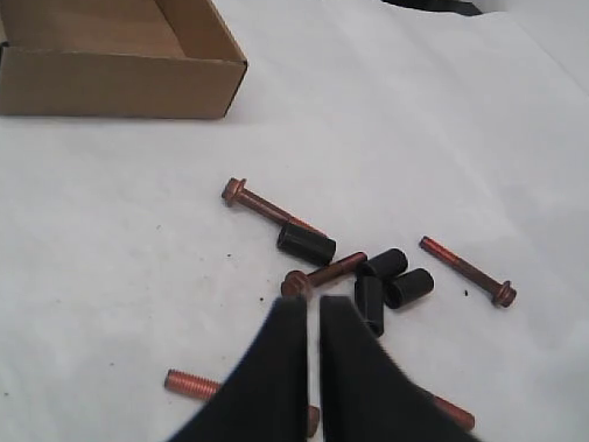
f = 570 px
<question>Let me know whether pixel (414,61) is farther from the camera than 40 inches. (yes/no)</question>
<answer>No</answer>
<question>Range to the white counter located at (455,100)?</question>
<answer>Its depth is about 60.3 centimetres.</answer>
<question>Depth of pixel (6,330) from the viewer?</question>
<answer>Depth: 25.8 centimetres.</answer>
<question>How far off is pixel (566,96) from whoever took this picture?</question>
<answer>I'd estimate 75.3 centimetres.</answer>
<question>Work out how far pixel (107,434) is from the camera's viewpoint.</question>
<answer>24.9 centimetres, roughly.</answer>
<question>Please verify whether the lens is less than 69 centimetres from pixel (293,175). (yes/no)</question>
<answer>Yes</answer>
